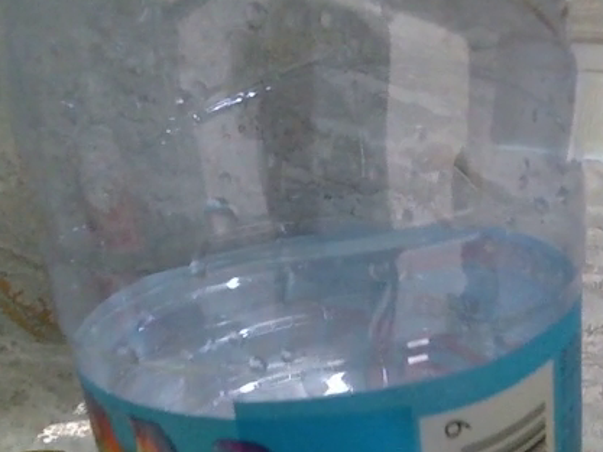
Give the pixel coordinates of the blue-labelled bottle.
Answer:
(311, 358)

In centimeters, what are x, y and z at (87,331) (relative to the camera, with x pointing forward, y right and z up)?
(10.6, -3.9, -1.9)

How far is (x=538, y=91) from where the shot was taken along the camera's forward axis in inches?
5.14

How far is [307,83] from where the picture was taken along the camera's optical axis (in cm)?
11.5

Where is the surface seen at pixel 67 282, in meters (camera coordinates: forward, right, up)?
(0.108, -0.043, -0.011)

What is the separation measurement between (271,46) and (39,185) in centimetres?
4.9

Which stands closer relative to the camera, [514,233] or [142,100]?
[142,100]

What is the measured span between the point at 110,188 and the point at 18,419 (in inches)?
1.89

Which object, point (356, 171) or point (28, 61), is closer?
point (28, 61)

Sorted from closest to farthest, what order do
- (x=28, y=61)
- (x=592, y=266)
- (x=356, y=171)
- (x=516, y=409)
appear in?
1. (x=516, y=409)
2. (x=28, y=61)
3. (x=356, y=171)
4. (x=592, y=266)

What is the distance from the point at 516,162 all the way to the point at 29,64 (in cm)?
10.2

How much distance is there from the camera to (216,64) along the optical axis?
109mm

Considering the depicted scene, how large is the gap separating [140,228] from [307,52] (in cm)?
4.7

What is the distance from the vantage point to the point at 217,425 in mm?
53

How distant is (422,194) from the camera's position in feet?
0.415

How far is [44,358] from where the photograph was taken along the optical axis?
0.109m

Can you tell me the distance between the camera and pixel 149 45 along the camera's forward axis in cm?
10.5

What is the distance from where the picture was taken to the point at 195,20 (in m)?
0.107
